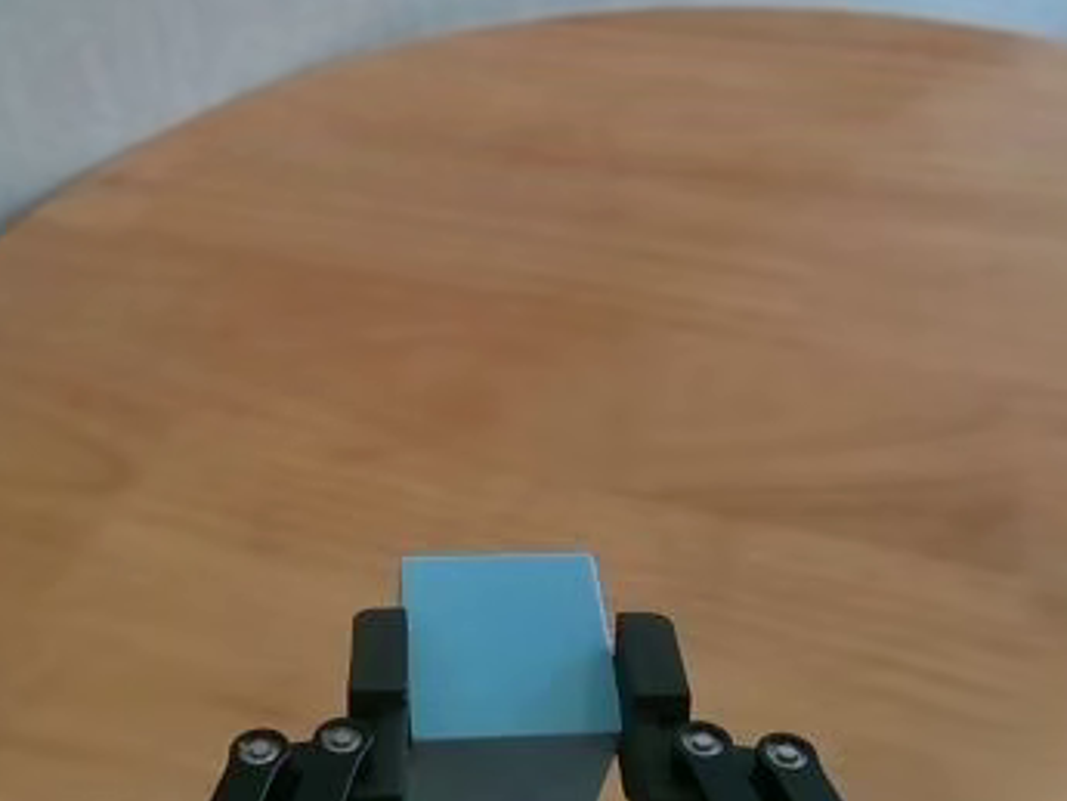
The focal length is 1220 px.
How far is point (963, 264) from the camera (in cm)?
40.5
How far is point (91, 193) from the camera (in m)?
0.469
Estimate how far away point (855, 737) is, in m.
0.278
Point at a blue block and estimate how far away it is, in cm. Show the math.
Location: (508, 629)
Edge pixels: (414, 690), (615, 687)
Apparent span = √((615 - 414)² + (690 - 687)²) = 201 px
Actual span ≈ 2.9 cm
Depth = focal length × actual span / apparent span = 1220 × 2.9 / 201 = 17.6 cm
